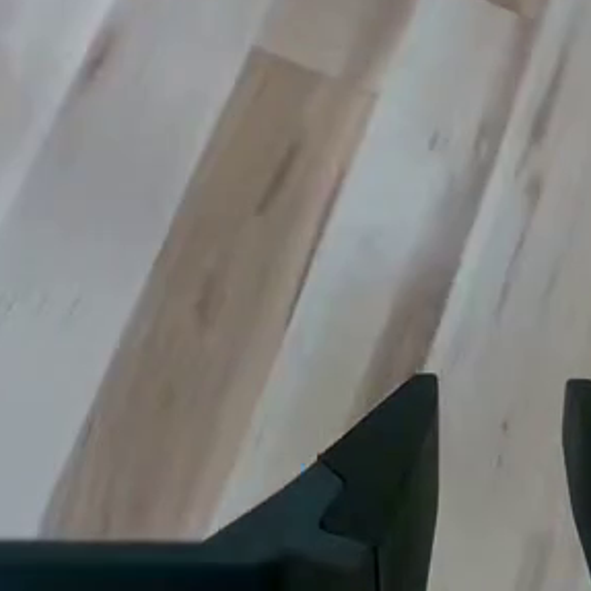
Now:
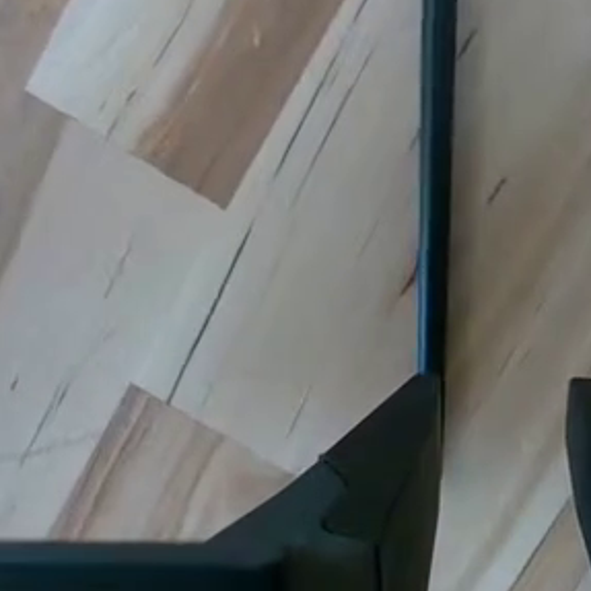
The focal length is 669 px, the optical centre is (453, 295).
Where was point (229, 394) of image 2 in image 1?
out of view
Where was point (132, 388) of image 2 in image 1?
out of view
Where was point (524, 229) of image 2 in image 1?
out of view
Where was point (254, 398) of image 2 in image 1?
out of view
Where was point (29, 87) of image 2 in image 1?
out of view
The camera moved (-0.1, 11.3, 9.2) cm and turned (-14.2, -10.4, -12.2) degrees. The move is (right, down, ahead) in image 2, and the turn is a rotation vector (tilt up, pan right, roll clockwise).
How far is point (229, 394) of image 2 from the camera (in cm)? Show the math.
Same point in image 1: out of view, so can't triangulate
Depth ~ 13.1 cm
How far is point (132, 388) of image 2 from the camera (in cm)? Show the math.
Same point in image 1: out of view, so can't triangulate
Depth ~ 13.1 cm
